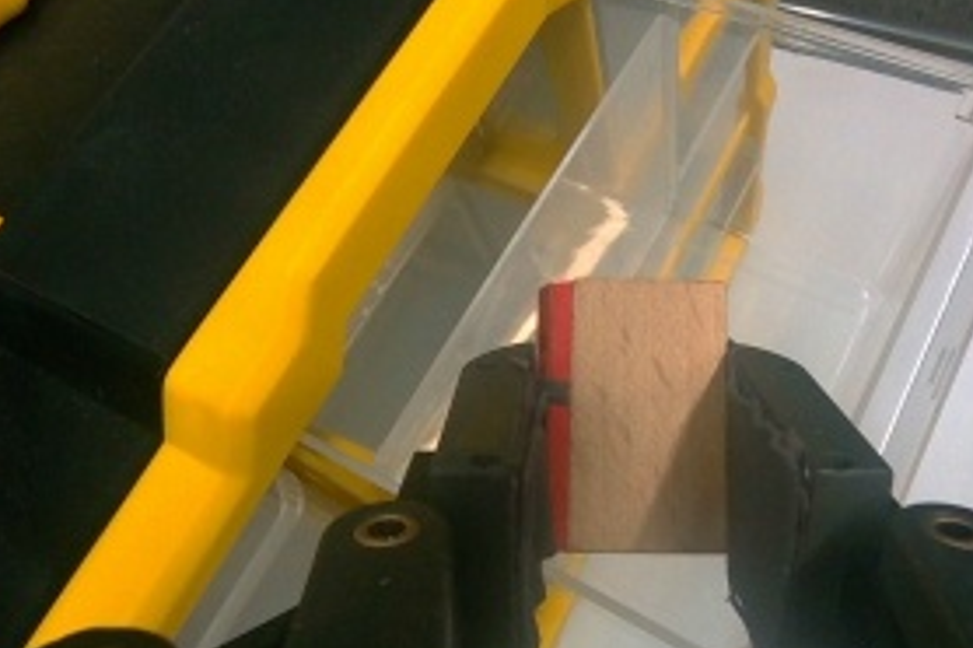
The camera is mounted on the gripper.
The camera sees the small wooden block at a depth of 8.6 cm.
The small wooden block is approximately 1.7 cm in width.
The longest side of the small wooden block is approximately 3.1 cm.
